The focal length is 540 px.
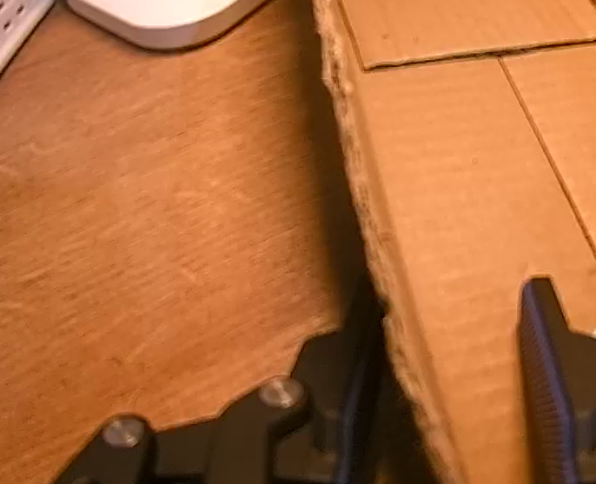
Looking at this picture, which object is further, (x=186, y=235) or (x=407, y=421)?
(x=186, y=235)

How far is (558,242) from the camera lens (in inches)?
5.26

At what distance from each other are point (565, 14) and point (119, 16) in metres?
0.175

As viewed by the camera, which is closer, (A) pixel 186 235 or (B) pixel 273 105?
(A) pixel 186 235

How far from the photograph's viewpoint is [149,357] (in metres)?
0.130

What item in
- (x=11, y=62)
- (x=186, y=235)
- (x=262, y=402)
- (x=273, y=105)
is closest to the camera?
(x=262, y=402)

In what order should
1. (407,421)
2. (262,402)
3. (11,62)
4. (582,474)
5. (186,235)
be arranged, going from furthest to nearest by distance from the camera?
(11,62) > (186,235) > (407,421) > (262,402) > (582,474)

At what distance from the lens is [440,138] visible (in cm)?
15.5

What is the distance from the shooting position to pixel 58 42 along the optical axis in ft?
0.646

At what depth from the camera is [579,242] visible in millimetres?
132

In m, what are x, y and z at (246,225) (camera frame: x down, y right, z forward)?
(-0.004, -0.014, 0.147)

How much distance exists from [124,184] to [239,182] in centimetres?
3.7

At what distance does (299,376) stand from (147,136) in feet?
0.341

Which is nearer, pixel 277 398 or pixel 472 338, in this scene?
pixel 277 398

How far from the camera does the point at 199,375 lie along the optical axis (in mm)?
127

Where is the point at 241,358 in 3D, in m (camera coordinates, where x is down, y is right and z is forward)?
(0.028, -0.015, 0.129)

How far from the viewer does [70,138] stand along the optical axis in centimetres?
16.9

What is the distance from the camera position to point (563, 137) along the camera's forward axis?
0.150 meters

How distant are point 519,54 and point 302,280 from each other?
0.112 metres

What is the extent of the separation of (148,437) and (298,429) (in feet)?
0.079

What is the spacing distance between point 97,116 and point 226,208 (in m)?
0.064

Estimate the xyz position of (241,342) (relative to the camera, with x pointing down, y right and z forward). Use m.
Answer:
(0.025, -0.015, 0.131)

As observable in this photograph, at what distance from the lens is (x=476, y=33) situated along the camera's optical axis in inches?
6.90
